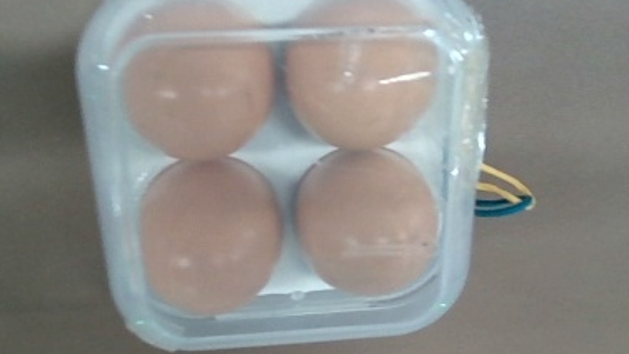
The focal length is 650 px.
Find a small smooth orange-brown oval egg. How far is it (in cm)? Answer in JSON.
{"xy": [366, 202], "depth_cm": 17.7}
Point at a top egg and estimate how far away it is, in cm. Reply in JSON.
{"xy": [359, 85], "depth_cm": 16.4}
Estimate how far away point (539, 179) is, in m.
0.238
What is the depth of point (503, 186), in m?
0.237
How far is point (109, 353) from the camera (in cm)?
24.0
